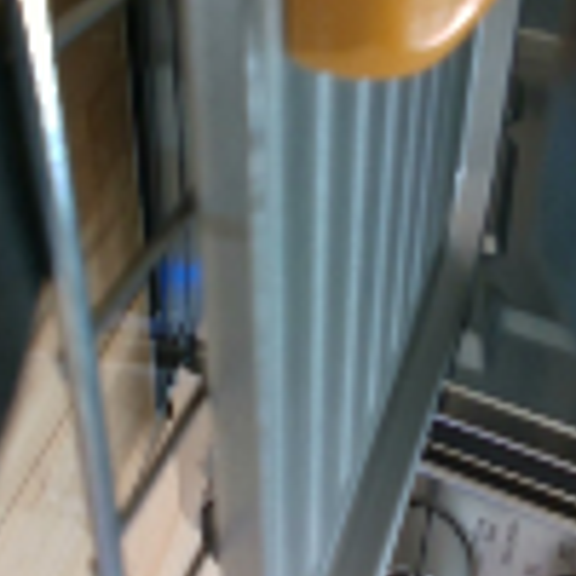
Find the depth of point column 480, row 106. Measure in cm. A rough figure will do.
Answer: approx. 27 cm
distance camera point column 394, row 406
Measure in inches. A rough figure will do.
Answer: approx. 9 in
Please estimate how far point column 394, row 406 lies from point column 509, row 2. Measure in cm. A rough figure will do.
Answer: approx. 12 cm
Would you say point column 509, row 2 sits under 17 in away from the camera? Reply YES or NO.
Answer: YES
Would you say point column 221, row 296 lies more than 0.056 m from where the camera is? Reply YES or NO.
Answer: YES
